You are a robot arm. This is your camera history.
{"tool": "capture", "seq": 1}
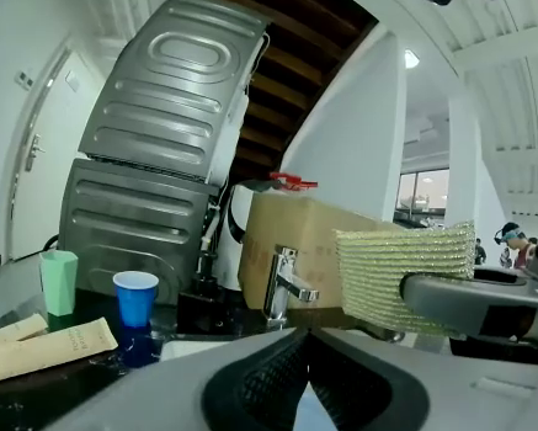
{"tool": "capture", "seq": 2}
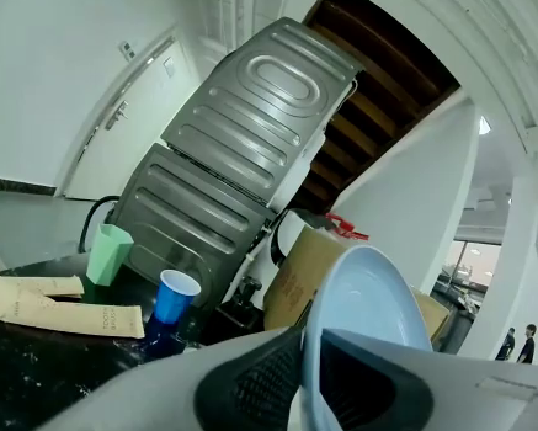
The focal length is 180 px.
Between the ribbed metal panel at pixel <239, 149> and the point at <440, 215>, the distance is 41.4 inches.
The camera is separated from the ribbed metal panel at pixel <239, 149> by 25.6 inches.
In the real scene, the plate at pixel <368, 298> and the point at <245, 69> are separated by 33.3 inches, point to point.
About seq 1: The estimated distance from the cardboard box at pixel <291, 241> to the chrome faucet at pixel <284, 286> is 5.7 inches.
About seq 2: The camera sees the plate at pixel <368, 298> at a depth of 5.8 inches.
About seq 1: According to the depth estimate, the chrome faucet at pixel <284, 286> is 13.8 inches from the camera.
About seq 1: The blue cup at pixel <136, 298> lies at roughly 9.8 inches from the camera.
